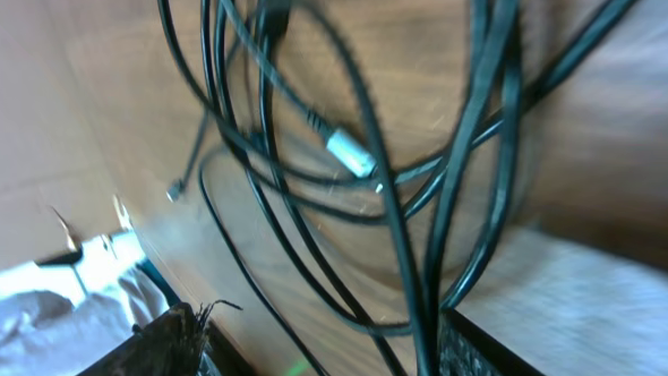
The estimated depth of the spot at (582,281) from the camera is 100mm.
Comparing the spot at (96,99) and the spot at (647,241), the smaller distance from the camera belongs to the spot at (647,241).
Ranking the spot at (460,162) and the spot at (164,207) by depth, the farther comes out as the spot at (164,207).
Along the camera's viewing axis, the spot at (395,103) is 127mm out.
